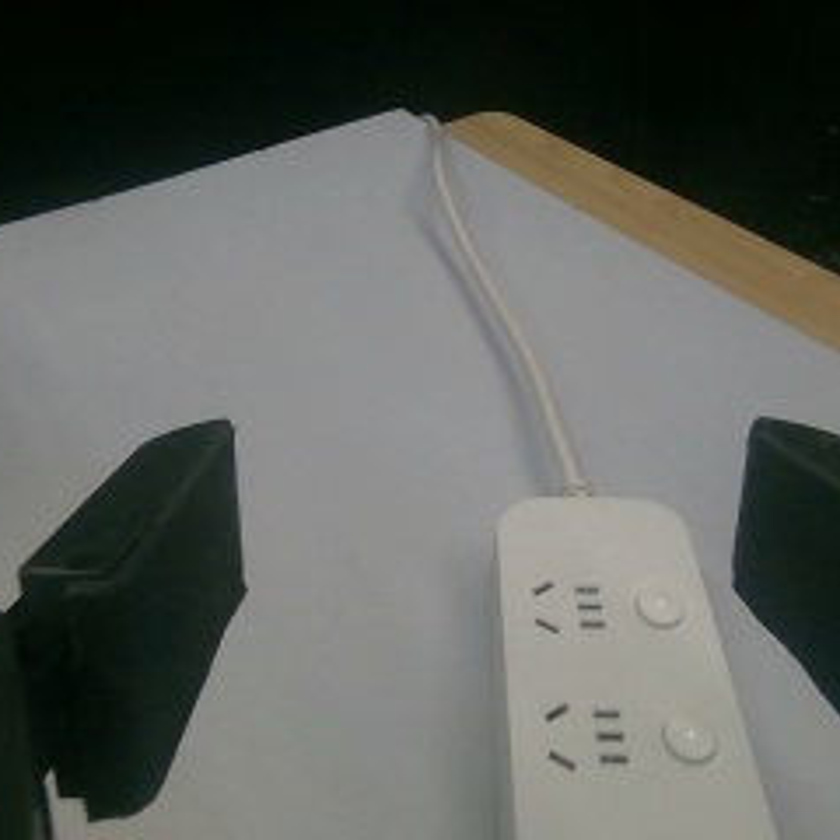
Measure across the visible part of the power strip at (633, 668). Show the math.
Real span ≈ 6.5 cm
Endpoints: (506, 670), (727, 667)
Span in the image = √((727 − 506)² + (670 − 667)²) = 221 px
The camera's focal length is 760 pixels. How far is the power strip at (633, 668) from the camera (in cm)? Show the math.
Depth = focal length × real span ÷ span in the image = 760 × 6.5 ÷ 221 = 22.4 cm
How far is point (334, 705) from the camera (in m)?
0.249
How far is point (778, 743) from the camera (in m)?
0.240
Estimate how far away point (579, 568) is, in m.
0.250
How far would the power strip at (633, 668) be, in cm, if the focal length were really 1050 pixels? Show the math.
Depth = focal length × real span ÷ span in the image = 1050 × 6.5 ÷ 221 = 30.9 cm
